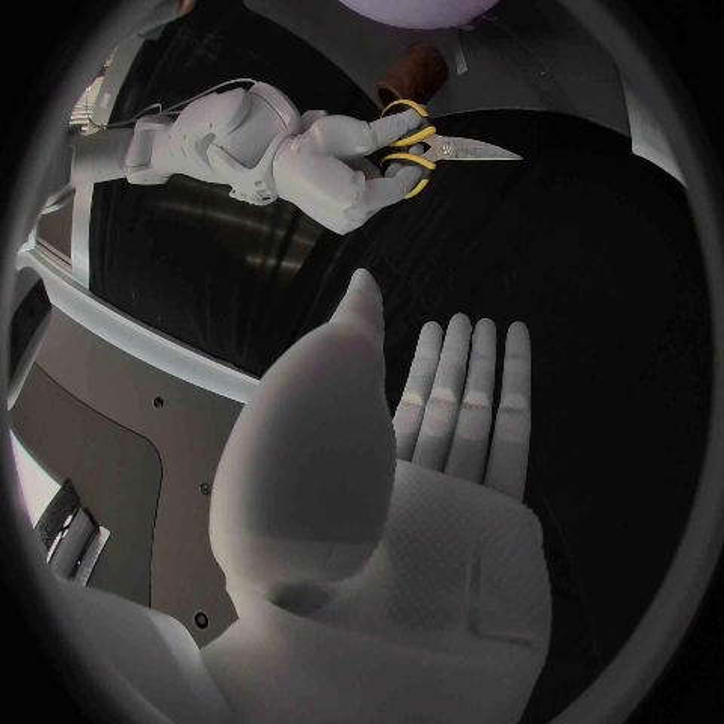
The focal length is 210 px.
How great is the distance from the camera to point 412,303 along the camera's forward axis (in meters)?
0.67

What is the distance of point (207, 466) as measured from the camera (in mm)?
972

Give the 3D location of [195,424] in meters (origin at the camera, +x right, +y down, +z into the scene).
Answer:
(-1.100, 0.325, 1.037)

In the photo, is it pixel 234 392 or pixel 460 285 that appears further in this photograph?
pixel 234 392

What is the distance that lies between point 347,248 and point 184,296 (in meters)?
1.15

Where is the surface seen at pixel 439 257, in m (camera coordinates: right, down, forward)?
(0.242, -0.272, 0.601)

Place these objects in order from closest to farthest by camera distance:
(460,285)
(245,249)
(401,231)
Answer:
(460,285)
(401,231)
(245,249)

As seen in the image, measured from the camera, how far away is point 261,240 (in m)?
1.10

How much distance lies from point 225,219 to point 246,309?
511 millimetres

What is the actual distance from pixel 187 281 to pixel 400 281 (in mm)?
1349

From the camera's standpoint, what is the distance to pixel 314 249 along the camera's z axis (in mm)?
1243

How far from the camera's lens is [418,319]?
630 mm

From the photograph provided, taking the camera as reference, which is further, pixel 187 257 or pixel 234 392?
pixel 234 392

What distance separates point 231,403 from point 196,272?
30.66 inches

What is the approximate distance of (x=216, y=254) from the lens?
102.9 centimetres

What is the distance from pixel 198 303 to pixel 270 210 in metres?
0.71

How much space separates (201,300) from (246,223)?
53.1 cm

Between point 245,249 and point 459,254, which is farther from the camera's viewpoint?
point 245,249

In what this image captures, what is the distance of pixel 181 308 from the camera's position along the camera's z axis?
1072 mm

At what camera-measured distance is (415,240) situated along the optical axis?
718 mm

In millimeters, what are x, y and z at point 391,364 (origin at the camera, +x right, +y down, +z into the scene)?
(91, 5, 696)

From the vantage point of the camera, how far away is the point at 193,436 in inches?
39.11

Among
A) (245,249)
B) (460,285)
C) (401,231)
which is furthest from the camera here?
(245,249)
